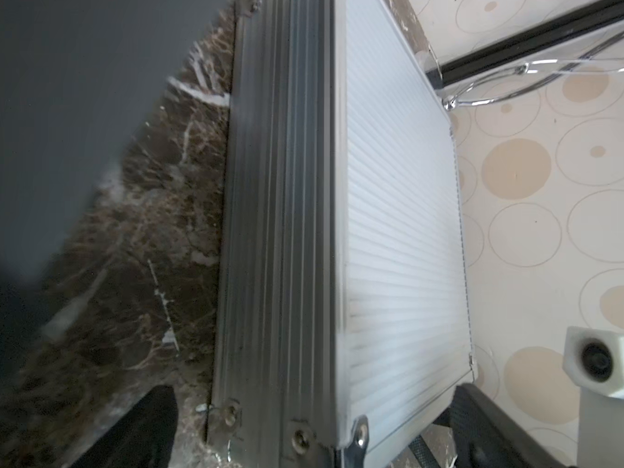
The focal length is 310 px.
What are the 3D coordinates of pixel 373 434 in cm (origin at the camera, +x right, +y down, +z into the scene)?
(2.1, 6.5, 10.9)

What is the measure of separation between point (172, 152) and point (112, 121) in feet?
0.076

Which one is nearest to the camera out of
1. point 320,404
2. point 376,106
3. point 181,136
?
point 320,404

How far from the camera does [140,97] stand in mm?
119

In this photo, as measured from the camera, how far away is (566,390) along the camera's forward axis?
474 mm

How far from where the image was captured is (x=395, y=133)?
6.70 inches

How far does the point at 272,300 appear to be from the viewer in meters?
0.117

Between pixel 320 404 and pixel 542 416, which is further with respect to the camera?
pixel 542 416

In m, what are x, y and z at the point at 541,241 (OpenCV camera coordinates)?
(0.383, 0.012, 0.518)

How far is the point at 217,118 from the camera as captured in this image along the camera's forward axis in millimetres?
147

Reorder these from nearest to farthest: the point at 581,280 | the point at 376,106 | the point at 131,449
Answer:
the point at 131,449 < the point at 376,106 < the point at 581,280

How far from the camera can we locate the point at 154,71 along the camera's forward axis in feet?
0.407

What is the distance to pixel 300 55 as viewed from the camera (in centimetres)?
13.5

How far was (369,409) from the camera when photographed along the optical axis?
0.359 ft

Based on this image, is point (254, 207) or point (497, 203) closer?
point (254, 207)

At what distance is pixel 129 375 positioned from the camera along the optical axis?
10.6 cm

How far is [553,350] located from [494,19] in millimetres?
524

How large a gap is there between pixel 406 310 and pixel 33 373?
0.448 ft

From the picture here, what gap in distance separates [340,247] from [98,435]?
0.308ft

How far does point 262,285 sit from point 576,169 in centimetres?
60.2

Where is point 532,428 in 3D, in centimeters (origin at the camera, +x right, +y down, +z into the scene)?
(34.7, 28.7, 49.4)

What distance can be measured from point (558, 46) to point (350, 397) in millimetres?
693

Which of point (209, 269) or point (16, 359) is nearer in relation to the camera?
point (16, 359)
